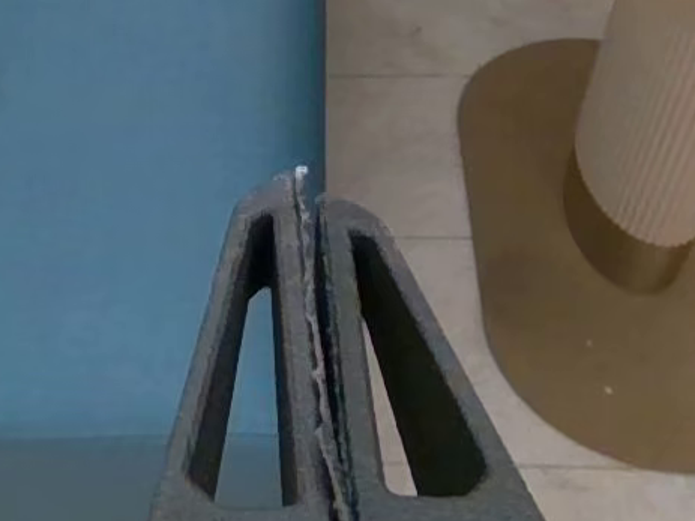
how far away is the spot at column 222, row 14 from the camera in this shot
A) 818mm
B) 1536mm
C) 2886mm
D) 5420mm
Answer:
A
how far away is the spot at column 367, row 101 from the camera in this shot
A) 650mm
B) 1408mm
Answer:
B
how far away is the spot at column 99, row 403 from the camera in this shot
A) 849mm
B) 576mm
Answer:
B
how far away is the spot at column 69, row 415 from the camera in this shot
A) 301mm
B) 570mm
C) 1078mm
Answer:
B
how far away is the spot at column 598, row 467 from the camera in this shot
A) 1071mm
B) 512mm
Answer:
A
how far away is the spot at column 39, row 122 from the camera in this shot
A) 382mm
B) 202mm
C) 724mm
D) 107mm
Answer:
C
